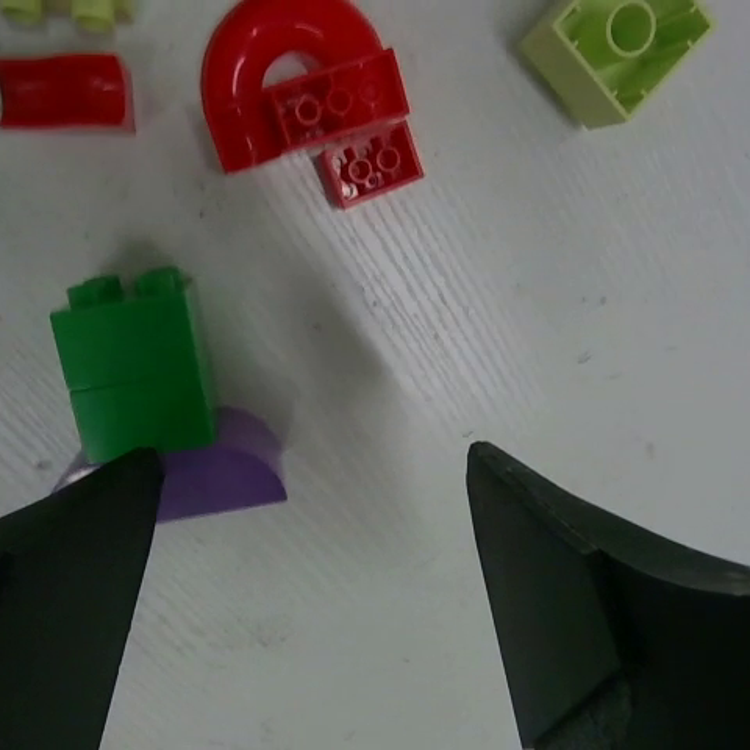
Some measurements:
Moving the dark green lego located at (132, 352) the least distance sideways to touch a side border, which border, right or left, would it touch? Left
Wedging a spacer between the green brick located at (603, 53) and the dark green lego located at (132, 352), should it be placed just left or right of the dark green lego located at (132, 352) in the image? Right
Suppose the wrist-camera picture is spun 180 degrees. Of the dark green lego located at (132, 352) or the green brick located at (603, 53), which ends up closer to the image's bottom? The green brick
